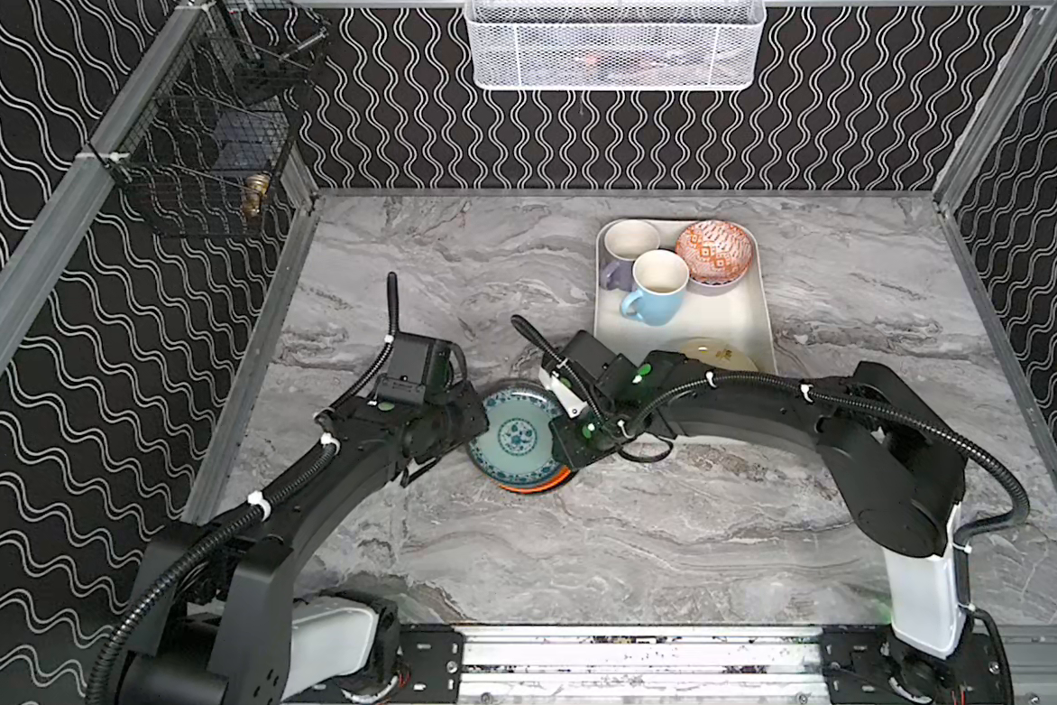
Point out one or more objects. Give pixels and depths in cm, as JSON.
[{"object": "lavender mug", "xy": [618, 276], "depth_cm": 105.7}, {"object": "orange patterned bowl", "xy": [713, 251], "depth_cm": 108.6}, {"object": "black wire basket", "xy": [199, 150], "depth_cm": 94.8}, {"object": "aluminium base rail", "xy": [557, 673], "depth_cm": 76.5}]
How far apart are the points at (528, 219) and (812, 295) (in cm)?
49.6
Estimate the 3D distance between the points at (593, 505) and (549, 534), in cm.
6.7
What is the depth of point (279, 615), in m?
0.439
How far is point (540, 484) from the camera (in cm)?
86.8
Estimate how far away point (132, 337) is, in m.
0.802
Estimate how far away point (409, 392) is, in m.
0.697
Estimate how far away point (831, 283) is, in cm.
110.4
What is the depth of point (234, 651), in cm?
41.5
